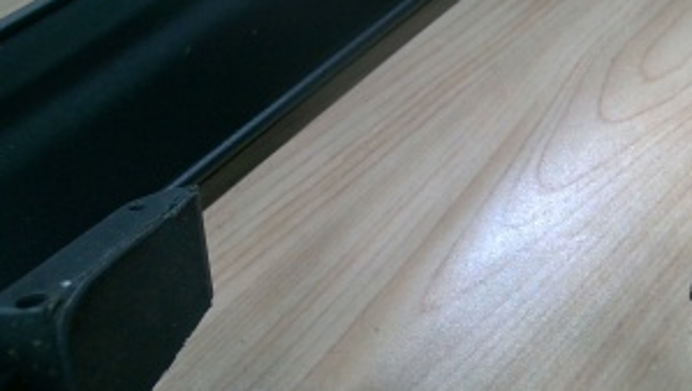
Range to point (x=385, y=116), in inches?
8.1 inches

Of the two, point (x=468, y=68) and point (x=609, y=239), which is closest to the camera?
Point (x=609, y=239)

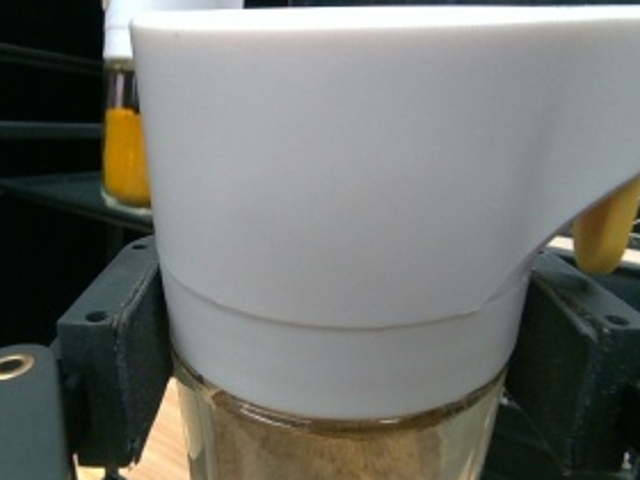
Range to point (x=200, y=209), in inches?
2.4 inches

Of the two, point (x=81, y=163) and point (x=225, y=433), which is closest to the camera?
Point (x=225, y=433)

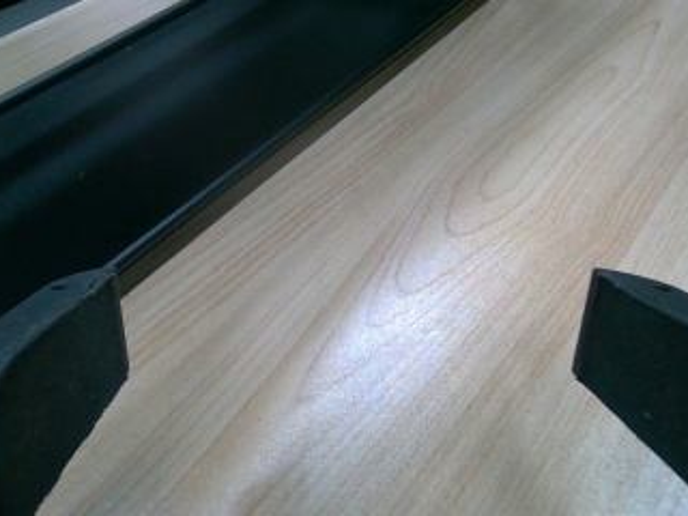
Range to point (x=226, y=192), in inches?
8.8 inches

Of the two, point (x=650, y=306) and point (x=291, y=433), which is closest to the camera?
Point (x=650, y=306)

